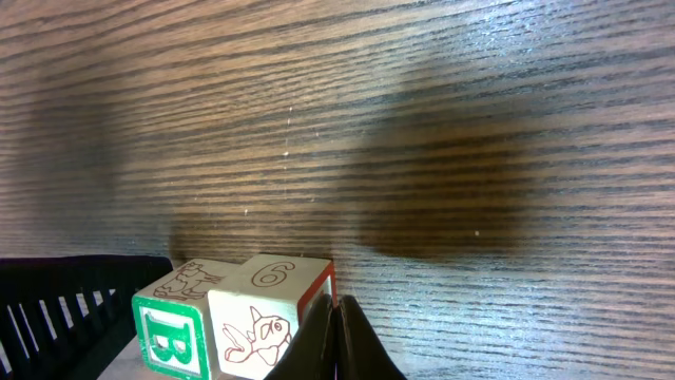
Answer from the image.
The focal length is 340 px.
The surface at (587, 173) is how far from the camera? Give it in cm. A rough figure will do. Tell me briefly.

From where the picture was taken, the surface at (587, 173) is about 9 cm away.

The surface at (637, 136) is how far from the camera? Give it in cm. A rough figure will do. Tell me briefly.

From where the picture was taken, the surface at (637, 136) is about 8 cm away.

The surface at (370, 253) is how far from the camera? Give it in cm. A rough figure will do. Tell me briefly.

From where the picture was taken, the surface at (370, 253) is about 11 cm away.

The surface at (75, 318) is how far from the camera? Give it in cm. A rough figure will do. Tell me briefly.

From where the picture was taken, the surface at (75, 318) is about 12 cm away.

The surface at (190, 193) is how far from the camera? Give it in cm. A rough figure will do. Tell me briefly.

From where the picture was taken, the surface at (190, 193) is about 13 cm away.

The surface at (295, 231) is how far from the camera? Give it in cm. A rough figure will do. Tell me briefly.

From where the picture was taken, the surface at (295, 231) is about 12 cm away.

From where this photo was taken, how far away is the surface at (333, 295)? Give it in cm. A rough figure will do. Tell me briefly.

The surface at (333, 295) is at a depth of 12 cm.

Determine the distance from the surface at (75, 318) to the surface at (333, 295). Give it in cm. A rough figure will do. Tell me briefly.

The estimated distance from the surface at (333, 295) to the surface at (75, 318) is 9 cm.

